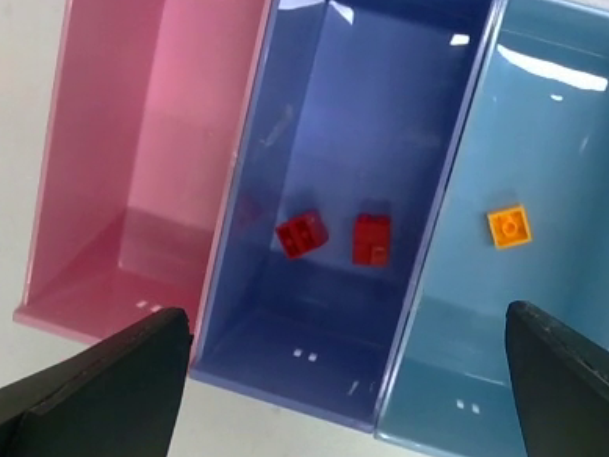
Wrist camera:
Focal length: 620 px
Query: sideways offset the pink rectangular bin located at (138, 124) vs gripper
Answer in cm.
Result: I'd say 10.2 cm left.
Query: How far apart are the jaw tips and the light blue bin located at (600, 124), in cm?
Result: About 17.4 cm from the light blue bin located at (600, 124).
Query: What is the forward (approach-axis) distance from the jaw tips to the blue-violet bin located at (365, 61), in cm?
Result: Around 15.6 cm forward.
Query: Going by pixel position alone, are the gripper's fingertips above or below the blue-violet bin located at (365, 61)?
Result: The gripper's fingertips appear below the blue-violet bin located at (365, 61) in the 2D image.
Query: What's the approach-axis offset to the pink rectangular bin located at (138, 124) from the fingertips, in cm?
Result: Still 14.7 cm.
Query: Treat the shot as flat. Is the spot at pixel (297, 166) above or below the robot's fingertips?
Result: In the shot, the spot at pixel (297, 166) is above the robot's fingertips.
